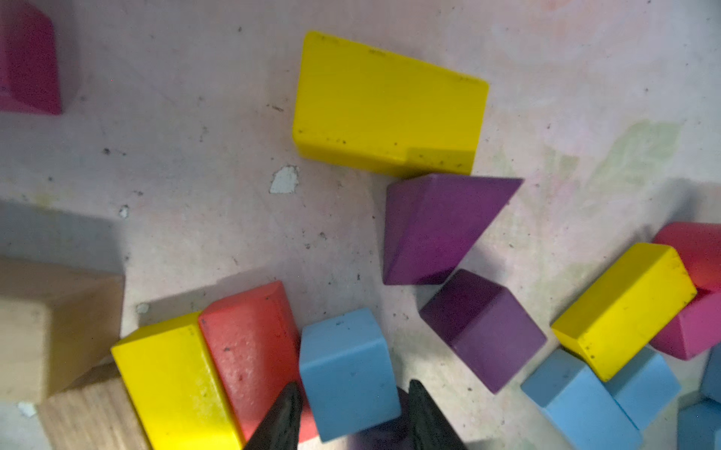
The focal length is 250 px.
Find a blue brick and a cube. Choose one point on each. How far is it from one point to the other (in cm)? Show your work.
Blue brick: at (346, 371), depth ≈ 8.3 cm
Cube: at (389, 114), depth ≈ 7.4 cm
Offset in the image plane ≈ 7.5 cm
Depth offset = 8.3 − 7.4 = 0.9 cm
Total distance = √(offset in the image plane² + depth offset²) = √(7.5² + 0.9²) = 7.6 cm
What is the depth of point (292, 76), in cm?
9.1
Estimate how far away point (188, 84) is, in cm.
8.7
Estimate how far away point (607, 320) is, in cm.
11.2
